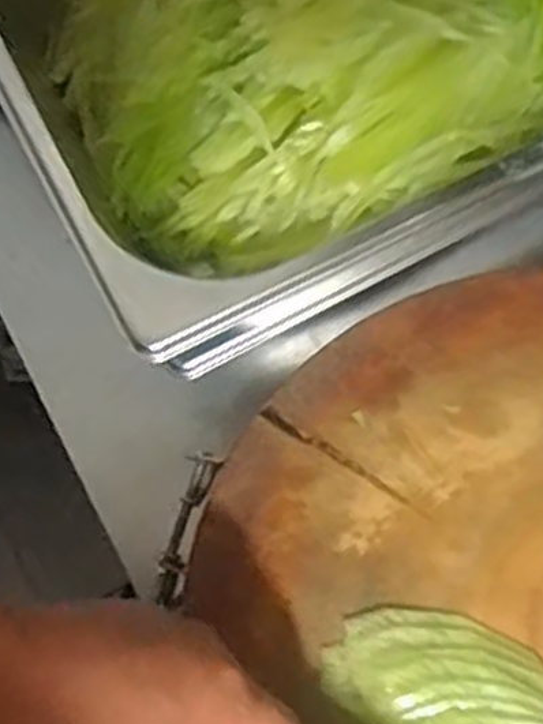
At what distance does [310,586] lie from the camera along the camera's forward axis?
18.60 inches

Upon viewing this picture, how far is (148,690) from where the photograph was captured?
0.343 metres

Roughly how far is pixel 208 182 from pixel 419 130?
0.108 meters

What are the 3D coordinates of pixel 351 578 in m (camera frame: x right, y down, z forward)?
(0.040, 0.108, 0.471)

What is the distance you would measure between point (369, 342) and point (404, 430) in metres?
0.050

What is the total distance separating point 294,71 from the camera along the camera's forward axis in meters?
0.449

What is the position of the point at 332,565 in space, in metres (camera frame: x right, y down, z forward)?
(0.031, 0.102, 0.475)

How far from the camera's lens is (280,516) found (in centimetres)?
48.4

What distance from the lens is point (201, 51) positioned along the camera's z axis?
0.482 m

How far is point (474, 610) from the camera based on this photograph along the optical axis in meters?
0.460

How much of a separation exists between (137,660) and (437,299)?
0.248m

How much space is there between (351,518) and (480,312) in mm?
127

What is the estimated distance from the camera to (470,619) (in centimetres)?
45.7

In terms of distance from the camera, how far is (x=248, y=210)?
48.1cm

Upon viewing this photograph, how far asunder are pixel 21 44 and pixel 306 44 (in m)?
0.174

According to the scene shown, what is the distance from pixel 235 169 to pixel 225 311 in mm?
91

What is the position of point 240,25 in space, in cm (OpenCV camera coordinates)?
(-1.2, -15.6, 46.4)

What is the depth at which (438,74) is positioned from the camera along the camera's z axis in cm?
45.7
